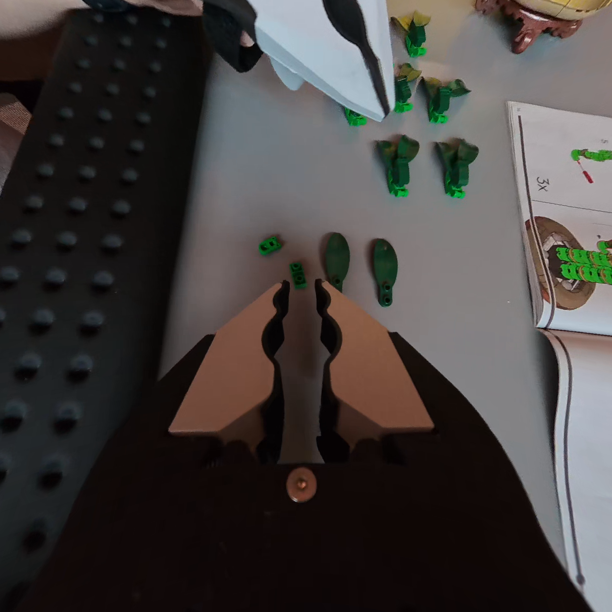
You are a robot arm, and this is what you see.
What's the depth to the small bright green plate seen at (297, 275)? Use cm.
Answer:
16.2 cm.
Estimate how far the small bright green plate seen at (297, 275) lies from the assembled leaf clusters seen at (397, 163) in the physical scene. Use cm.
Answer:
About 10.5 cm, straight-line.
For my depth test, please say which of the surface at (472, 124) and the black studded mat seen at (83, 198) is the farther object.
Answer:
The more distant is the surface at (472, 124).
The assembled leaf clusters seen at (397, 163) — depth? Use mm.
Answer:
Around 176 mm.
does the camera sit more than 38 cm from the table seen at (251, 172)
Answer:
no
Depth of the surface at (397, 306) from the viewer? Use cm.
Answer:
That's 16.6 cm.
